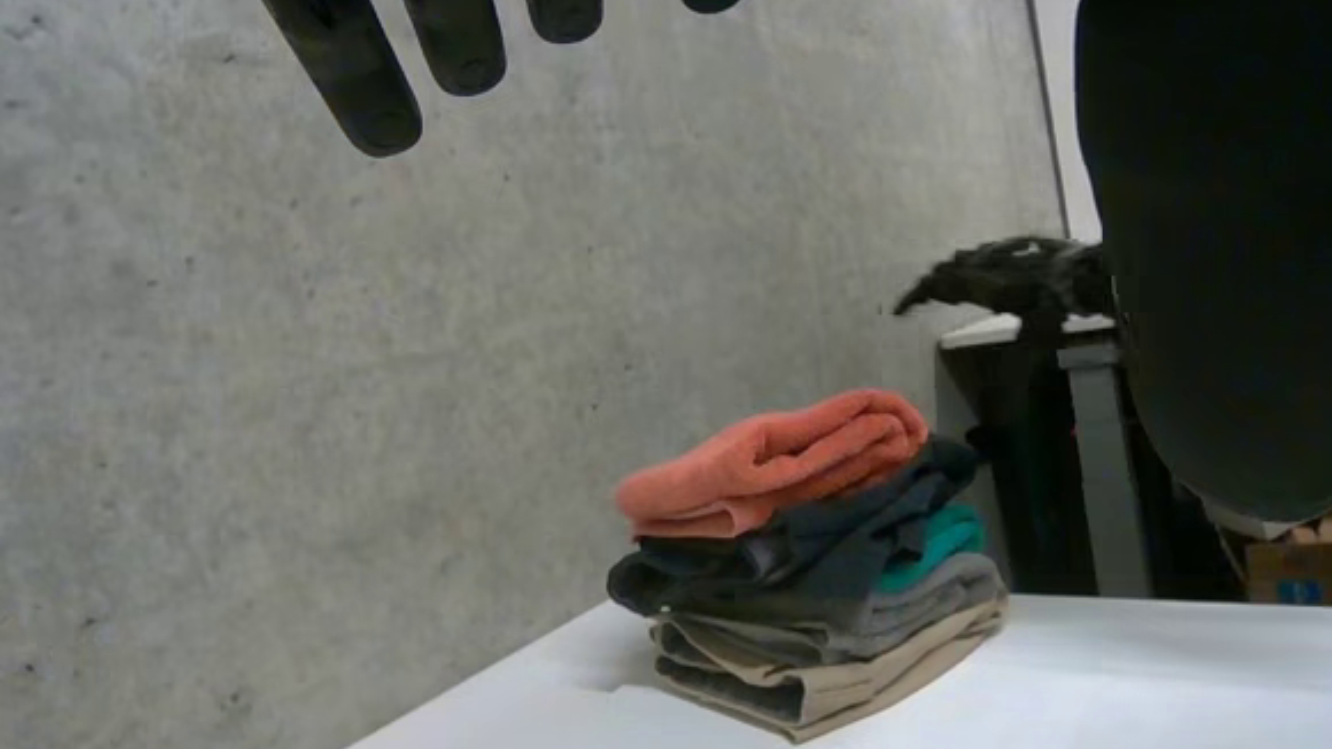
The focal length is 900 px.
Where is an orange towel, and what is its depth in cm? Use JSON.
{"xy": [772, 451], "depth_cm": 63.7}
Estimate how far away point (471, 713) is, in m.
0.75
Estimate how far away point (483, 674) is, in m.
0.84
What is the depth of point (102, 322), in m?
0.62
